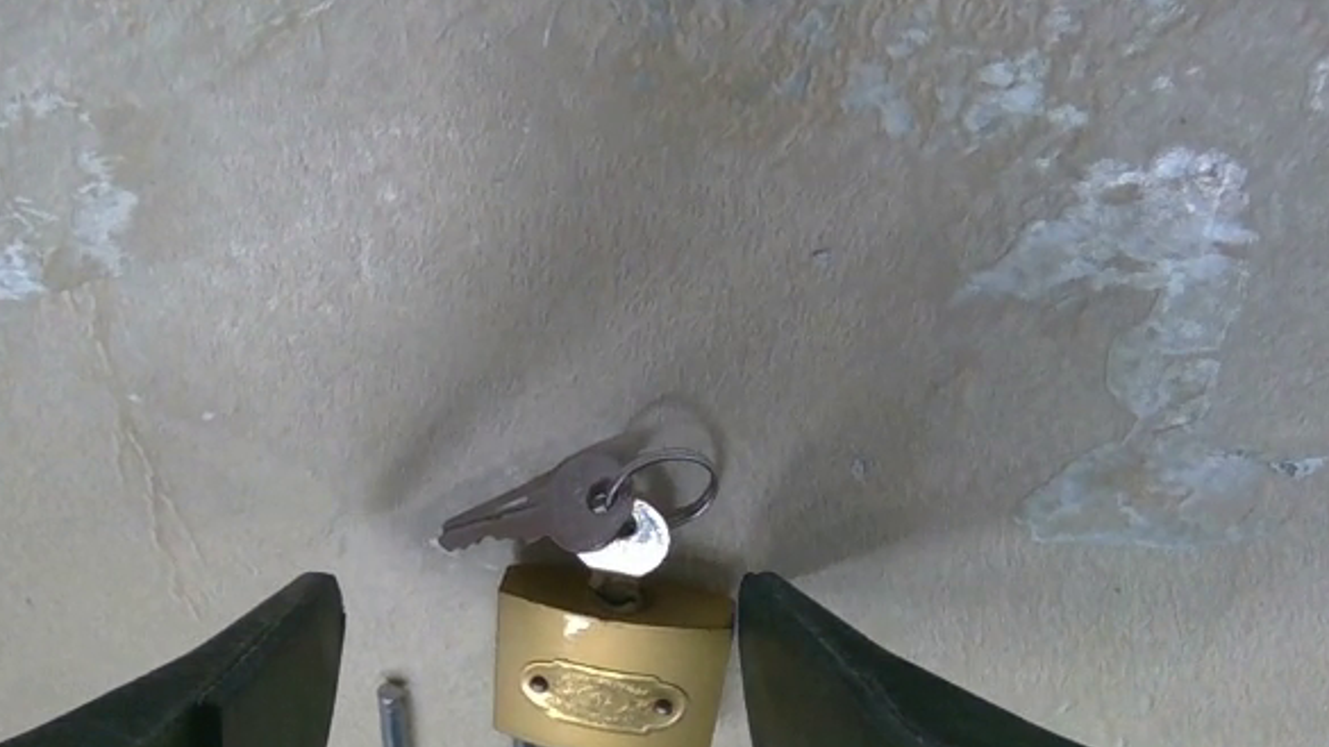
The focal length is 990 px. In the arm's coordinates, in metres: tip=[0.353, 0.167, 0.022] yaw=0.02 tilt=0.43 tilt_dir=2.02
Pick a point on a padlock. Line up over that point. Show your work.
Padlock: at (614, 693)
Going straight down, the gripper lands at: (545, 577)
Offset right in the image ~ 0.012 m
Offset up in the image ~ -0.018 m
Image right, in the arm's axes = (cos(yaw), sin(yaw)) = (cos(0.02), sin(0.02)) = (1.000, 0.020)
Image up, in the arm's axes = (-sin(yaw), cos(yaw)) = (-0.020, 1.000)
Move = offset right * image right + offset up * image up = 0.012 * (1.000, 0.020) + (-0.018) * (-0.020, 1.000) = (0.012, -0.018) m
Goal = tip + move = (0.353, 0.167) + (0.012, -0.018) = (0.365, 0.149) m
Length of the move = sqrt(0.012**2 + (-0.018)**2) = 0.022 m
Already lined up (within 0.02 m)? 0.022 >= 0.02, so no
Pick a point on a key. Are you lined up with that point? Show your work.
Key: at (634, 539)
Going straight down, the gripper lands at: (545, 577)
Offset right in the image ~ 0.013 m
Offset up in the image ~ 0.007 m
Image right, in the arm's axes = (cos(yaw), sin(yaw)) = (cos(0.02), sin(0.02)) = (1.000, 0.020)
Image up, in the arm's axes = (-sin(yaw), cos(yaw)) = (-0.020, 1.000)
Move = offset right * image right + offset up * image up = 0.013 * (1.000, 0.020) + 0.007 * (-0.020, 1.000) = (0.013, 0.007) m
Goal = tip + move = (0.353, 0.167) + (0.013, 0.007) = (0.366, 0.174) m
Length of the move = sqrt(0.013**2 + 0.007**2) = 0.015 m
Lined up (within 0.02 m)? 0.015 < 0.02, so yes
